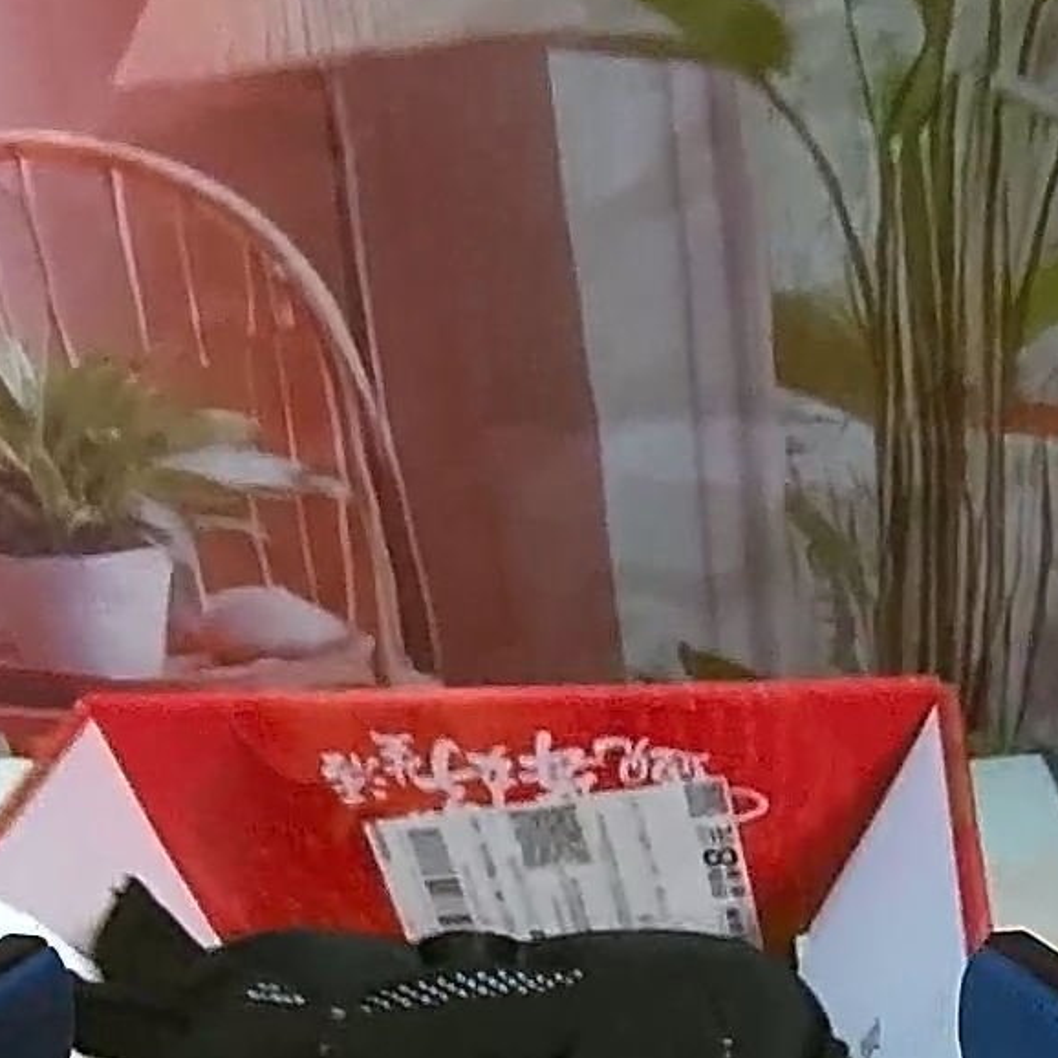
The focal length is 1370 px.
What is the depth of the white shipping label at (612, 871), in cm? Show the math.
True size ≈ 13.4 cm
Opposite edges: (390, 896), (741, 857)
Size in the image = √((741 - 390)² + (896 - 857)²) = 353 px
Distance from the camera = focal length × true size / size in the image = 1370 × 13.4 / 353 = 52.0 cm
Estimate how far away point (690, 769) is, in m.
0.464
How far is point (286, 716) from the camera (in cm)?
48.8
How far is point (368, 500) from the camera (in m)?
0.768
